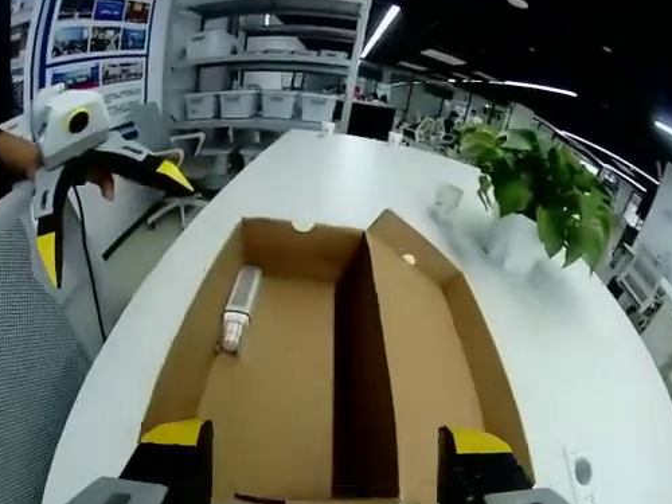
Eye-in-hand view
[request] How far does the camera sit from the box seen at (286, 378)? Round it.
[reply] Estimated at 0.25 m.
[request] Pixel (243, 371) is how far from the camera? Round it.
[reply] It's roughly 0.25 m from the lens.
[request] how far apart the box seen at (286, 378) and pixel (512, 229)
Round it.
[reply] That's roughly 0.50 m.
